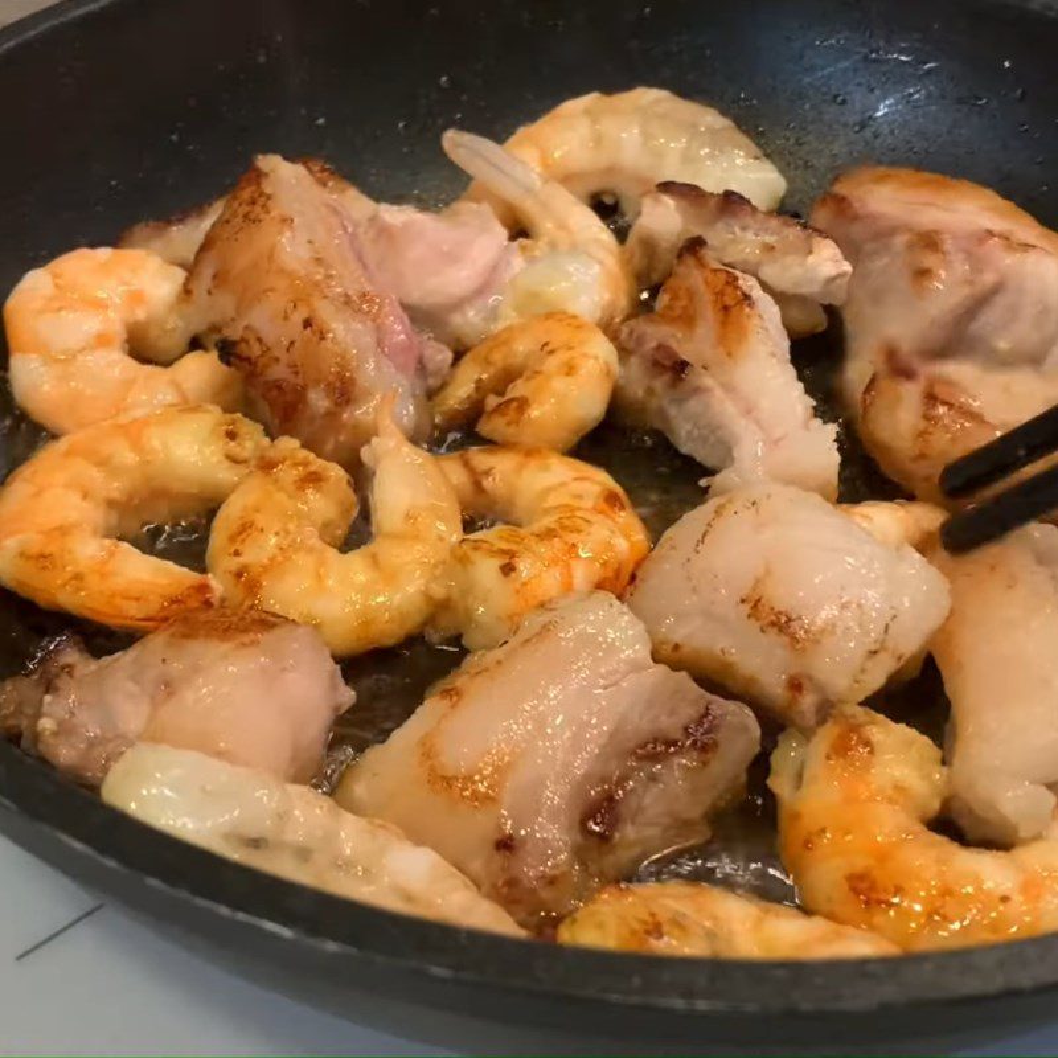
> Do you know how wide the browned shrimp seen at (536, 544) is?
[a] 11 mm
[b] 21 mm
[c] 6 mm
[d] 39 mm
[d] 39 mm
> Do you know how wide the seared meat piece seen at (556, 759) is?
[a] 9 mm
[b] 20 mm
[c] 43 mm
[c] 43 mm
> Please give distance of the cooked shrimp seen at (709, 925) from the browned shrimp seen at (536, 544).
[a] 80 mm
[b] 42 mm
[a] 80 mm
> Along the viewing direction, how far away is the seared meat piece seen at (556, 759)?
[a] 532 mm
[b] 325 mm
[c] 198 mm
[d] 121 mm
[b] 325 mm
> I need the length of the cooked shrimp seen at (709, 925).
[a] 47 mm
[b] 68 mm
[a] 47 mm
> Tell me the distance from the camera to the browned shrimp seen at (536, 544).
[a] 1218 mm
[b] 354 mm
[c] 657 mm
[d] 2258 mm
[b] 354 mm
